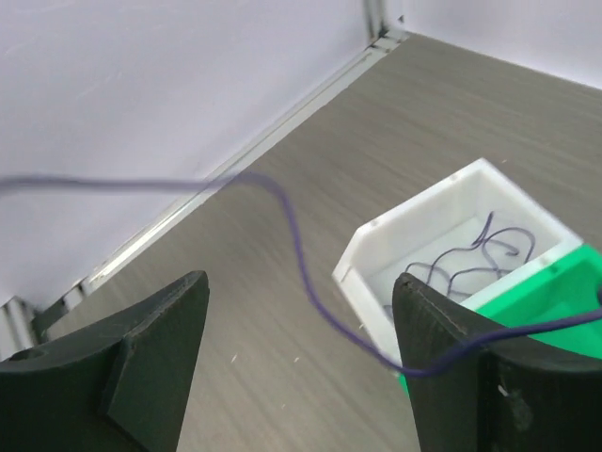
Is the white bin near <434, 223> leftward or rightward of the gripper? right
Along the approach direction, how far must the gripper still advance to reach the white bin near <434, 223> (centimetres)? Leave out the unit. 19.2
